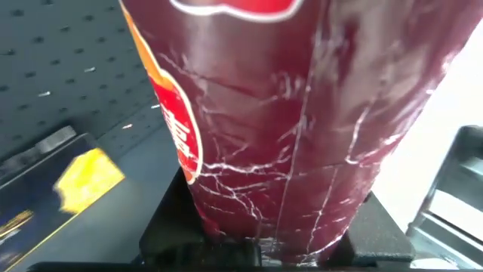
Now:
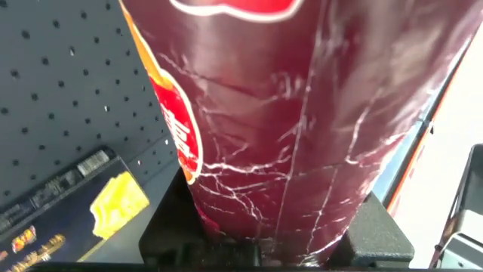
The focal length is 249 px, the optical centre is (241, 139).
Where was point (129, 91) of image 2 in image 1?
[94, 61]
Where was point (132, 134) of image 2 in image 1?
[101, 107]
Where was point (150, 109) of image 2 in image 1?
[121, 80]
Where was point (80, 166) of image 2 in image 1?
[44, 142]
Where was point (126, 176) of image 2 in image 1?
[96, 152]
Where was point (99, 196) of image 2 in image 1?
[65, 174]
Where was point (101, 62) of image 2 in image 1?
[57, 28]
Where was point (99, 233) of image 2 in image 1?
[69, 208]
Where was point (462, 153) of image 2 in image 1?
[447, 134]
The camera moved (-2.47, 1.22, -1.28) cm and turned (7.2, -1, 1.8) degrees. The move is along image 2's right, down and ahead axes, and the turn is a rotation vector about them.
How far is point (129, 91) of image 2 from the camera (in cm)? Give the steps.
Match in image 1: (94, 61)
Lens distortion: small
With the camera's turn undone = (94, 61) rotated by (-7.2, 1, -1.8) degrees = (102, 99)
Shift in x = 102 - 129 = -27 px
Pixels from centre = 102 - 241 = -139 px
Depth = (focal length * move right - pixels from centre * move ahead) / shift = (249 * (-2.47) - (-139) * (-1.28)) / (-27) = (-615.03 - 177.92) / (-27) = -792.95 / (-27) = 29.4 cm
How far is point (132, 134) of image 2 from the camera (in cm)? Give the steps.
Match in image 1: (101, 107)
Lens distortion: small
With the camera's turn undone = (101, 107) rotated by (-7.2, 1, -1.8) degrees = (107, 143)
Shift in x = 107 - 132 = -25 px
Pixels from centre = 107 - 241 = -134 px
Depth = (focal length * move right - pixels from centre * move ahead) / shift = (249 * (-2.47) - (-134) * (-1.28)) / (-25) = (-615.03 - 171.52) / (-25) = -786.55 / (-25) = 31.5 cm
